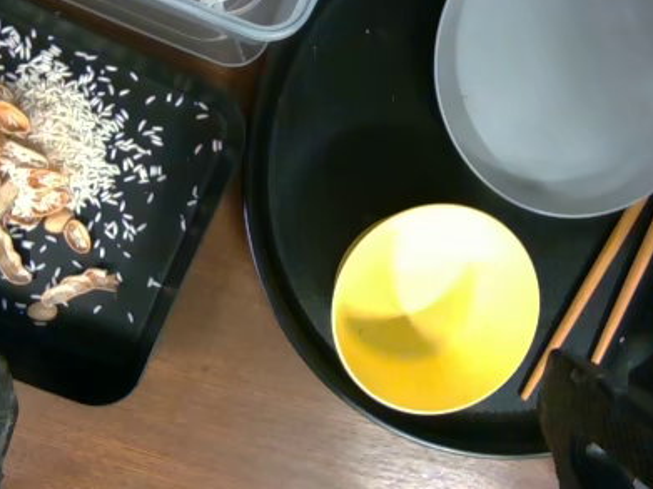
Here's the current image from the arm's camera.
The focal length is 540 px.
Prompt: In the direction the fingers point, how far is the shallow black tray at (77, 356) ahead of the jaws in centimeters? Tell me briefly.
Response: Something like 17.6 cm.

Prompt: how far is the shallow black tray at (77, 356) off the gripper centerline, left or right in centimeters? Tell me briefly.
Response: Around 12.3 cm left.

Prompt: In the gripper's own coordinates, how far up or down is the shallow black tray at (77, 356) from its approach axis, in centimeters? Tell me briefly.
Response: Move the gripper 16.0 cm down.

